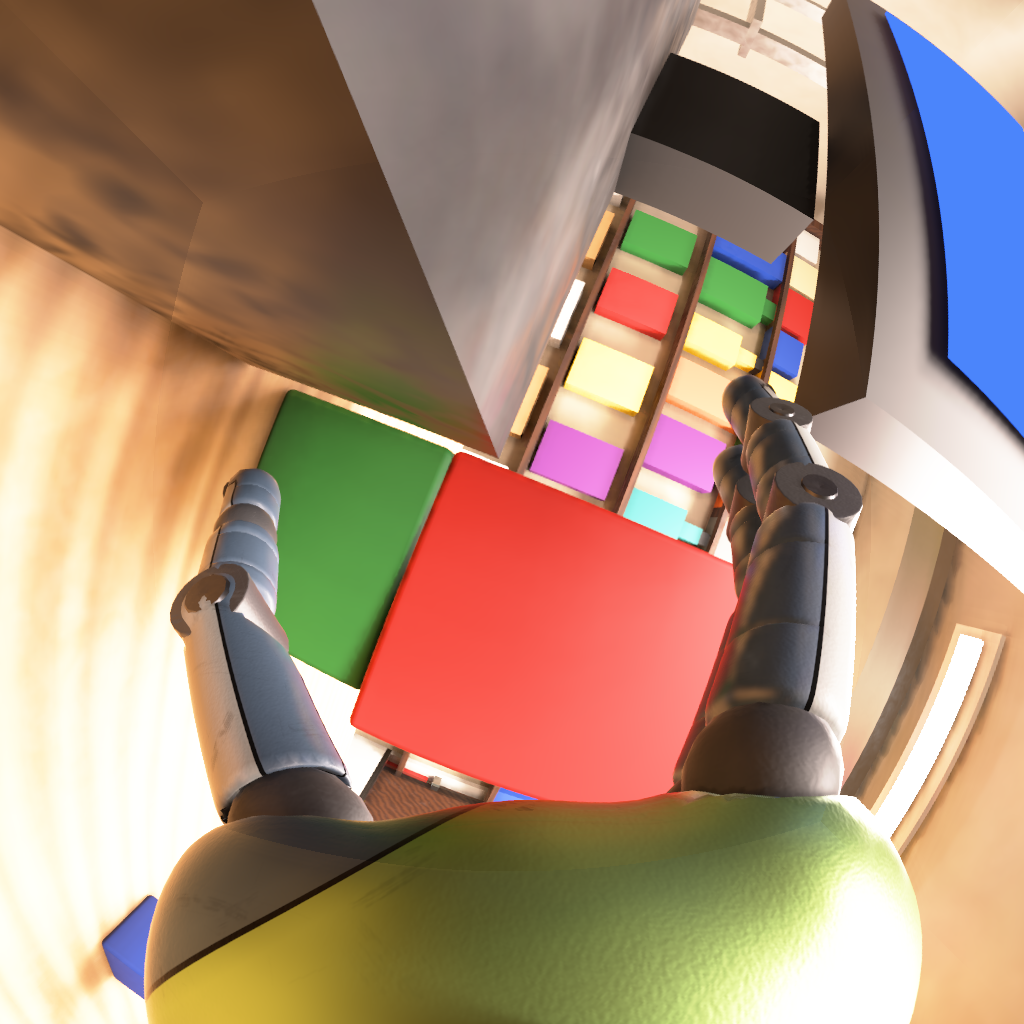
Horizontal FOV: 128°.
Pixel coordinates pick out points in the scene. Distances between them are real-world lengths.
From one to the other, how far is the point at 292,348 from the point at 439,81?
11.3 centimetres

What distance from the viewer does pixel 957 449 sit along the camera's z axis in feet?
0.289

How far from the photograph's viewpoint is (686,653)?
0.248 metres

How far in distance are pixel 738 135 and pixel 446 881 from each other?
0.289m

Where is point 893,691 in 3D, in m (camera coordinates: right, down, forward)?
(1.744, 0.821, 1.463)

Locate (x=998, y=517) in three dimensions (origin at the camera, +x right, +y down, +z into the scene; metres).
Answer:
(0.165, 0.002, 0.092)

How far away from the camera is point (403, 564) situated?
25.8 centimetres

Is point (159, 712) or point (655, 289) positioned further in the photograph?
point (655, 289)

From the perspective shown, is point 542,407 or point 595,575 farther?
point 542,407

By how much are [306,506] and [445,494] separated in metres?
0.088

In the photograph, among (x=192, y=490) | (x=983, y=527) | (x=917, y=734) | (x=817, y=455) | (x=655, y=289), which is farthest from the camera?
(x=655, y=289)

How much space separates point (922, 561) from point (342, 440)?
245.8cm

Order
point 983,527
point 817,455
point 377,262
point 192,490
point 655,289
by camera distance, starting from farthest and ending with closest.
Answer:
point 655,289 → point 192,490 → point 983,527 → point 817,455 → point 377,262

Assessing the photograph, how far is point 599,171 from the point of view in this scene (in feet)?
0.425

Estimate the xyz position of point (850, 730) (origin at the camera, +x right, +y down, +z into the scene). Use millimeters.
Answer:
(1633, 1054, 1605)

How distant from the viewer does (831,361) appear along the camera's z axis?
0.361 feet

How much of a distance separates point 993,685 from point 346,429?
93.24 inches

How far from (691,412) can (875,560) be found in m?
1.515

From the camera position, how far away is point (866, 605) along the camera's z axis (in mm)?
2103

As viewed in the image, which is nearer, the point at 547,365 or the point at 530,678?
the point at 530,678

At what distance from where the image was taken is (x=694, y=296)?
2.074 metres

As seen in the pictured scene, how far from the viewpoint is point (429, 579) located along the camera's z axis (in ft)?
0.823

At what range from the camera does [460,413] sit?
12.9 cm
